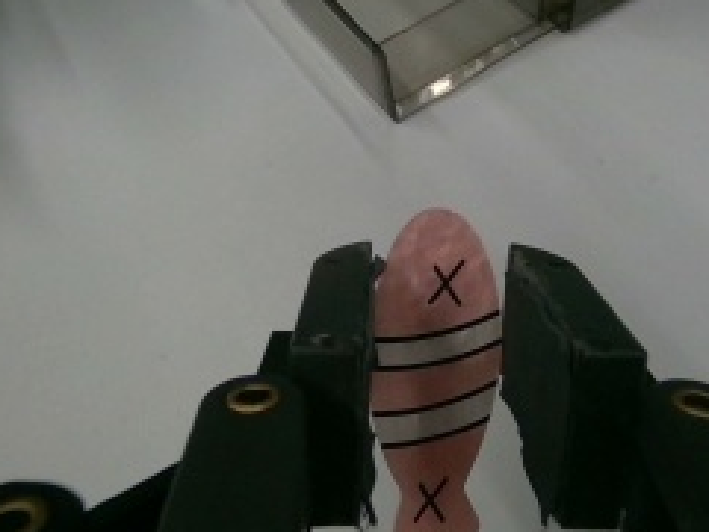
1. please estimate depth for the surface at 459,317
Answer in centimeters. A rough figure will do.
9 cm.
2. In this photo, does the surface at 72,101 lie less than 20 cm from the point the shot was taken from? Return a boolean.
False
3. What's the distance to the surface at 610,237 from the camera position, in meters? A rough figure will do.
0.18 m.
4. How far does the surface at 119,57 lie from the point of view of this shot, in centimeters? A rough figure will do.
25 cm.
